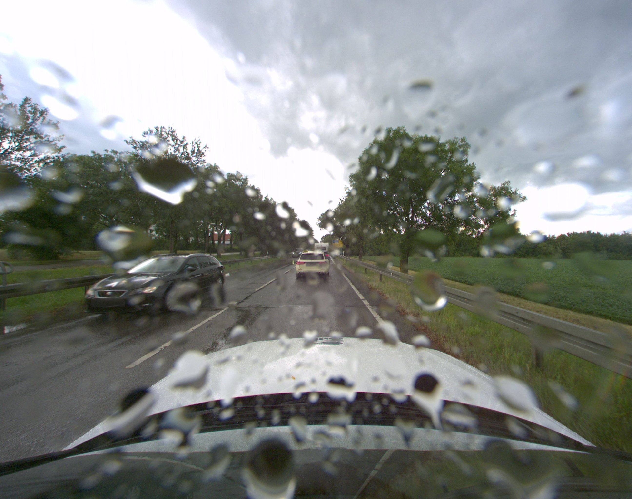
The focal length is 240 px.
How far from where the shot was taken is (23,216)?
20.7 meters

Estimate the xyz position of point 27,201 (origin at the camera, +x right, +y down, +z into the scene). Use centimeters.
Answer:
(-2273, -361, 1837)

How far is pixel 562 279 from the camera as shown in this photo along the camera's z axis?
819 inches

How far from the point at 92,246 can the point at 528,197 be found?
84.9 metres

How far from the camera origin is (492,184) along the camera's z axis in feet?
48.9

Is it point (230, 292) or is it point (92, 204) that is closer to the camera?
point (230, 292)

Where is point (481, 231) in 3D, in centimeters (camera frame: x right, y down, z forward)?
(1063, -109, 1556)

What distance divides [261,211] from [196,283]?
113 feet

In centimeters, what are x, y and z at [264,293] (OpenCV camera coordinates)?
(-195, 159, 828)

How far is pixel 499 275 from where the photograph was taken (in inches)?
892

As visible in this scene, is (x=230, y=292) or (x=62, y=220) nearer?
(x=230, y=292)

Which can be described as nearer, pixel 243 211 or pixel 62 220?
pixel 62 220

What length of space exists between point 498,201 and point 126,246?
3185 inches

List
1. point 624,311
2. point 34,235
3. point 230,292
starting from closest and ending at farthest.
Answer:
point 230,292, point 624,311, point 34,235

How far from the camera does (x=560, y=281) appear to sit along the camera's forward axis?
63.1 feet

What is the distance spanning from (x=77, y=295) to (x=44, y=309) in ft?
7.99

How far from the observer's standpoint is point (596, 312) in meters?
10.1

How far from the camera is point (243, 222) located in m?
43.6

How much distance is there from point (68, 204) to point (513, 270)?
50262 mm

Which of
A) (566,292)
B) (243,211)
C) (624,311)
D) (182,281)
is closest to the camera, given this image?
(182,281)

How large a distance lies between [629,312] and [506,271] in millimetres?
20449

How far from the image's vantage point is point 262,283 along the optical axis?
11.1m

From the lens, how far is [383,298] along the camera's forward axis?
7.25m
